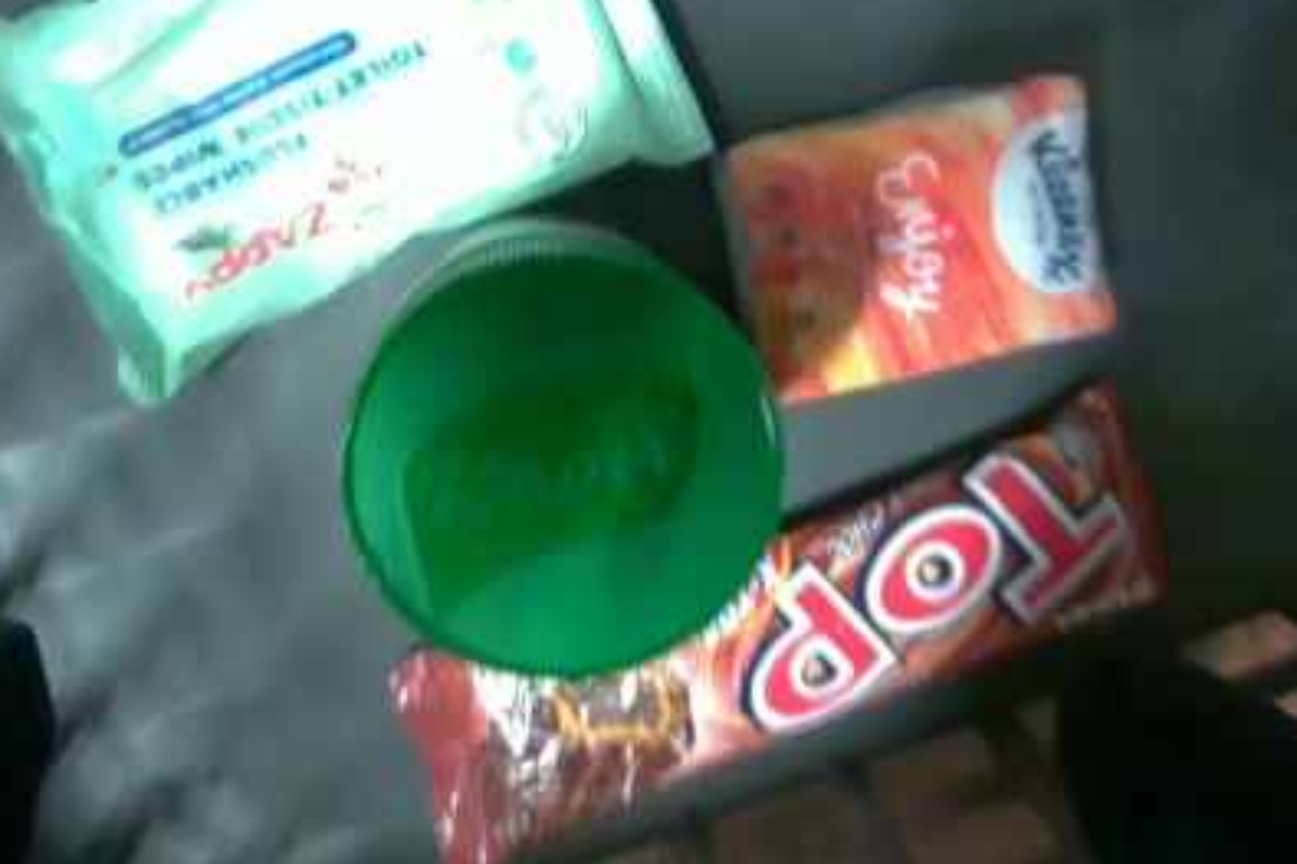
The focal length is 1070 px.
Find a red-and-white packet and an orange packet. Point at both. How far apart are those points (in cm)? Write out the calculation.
Red-and-white packet: pixel (1003, 550), depth ≈ 23.0 cm
Orange packet: pixel (921, 271), depth ≈ 21.0 cm
Difference in the image plane ≈ 6.5 cm
Depth difference = 23.0 − 21.0 = 2.0 cm
Straight-line distance = √(difference in the image plane² + depth difference²) = √(6.5² + 2.0²) = 6.8 cm
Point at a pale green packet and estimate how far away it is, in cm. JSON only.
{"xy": [389, 64], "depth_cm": 20.4}
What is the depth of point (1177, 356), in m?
0.242
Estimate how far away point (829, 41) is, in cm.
22.7
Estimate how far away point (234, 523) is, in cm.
24.0
